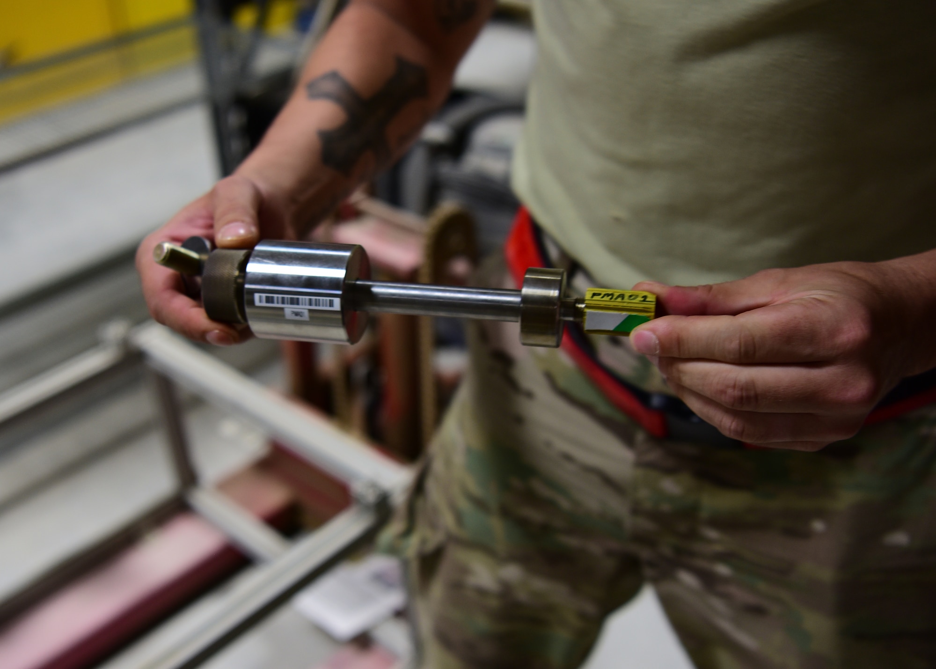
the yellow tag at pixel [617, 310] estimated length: 3.6 cm.
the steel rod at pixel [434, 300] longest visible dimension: 8.9 cm.
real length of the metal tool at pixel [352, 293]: 26.6 cm.
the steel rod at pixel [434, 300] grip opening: 1.6 cm.
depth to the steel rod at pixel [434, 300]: 63.6 cm.
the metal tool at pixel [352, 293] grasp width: 4.8 cm.
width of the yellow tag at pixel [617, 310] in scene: 2.2 cm.
